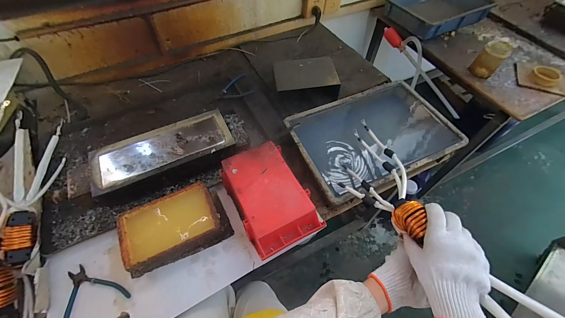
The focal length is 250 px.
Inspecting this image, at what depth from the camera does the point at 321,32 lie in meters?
1.136

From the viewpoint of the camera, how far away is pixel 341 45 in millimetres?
1067

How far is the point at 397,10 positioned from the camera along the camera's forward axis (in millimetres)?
1150

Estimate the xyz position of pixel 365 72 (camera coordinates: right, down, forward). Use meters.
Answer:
(0.321, -0.336, 0.975)

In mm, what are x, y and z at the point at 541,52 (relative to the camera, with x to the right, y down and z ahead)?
(1127, -463, 1096)

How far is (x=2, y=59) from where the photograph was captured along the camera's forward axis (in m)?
0.778

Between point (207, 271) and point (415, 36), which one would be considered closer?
point (207, 271)

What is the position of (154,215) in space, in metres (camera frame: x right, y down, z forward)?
(-0.292, 0.128, 0.574)

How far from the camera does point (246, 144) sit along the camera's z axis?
67.3cm

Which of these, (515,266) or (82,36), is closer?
(82,36)

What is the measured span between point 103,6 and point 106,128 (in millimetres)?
385

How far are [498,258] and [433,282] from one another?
1.448 m

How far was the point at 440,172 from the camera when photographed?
1.311m

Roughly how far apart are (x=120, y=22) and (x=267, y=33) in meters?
0.555

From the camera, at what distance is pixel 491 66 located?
37.63 inches

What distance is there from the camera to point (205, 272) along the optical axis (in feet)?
1.825

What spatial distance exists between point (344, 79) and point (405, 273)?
730 mm

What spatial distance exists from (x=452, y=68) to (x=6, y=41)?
4.944 feet

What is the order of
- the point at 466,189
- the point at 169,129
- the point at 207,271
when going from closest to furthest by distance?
the point at 207,271 → the point at 169,129 → the point at 466,189

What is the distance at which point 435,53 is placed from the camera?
1074mm

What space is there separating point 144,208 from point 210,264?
0.197 m

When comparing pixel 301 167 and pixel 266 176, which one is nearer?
pixel 266 176

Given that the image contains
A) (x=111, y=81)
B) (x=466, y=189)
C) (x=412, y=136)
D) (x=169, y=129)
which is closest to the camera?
(x=169, y=129)
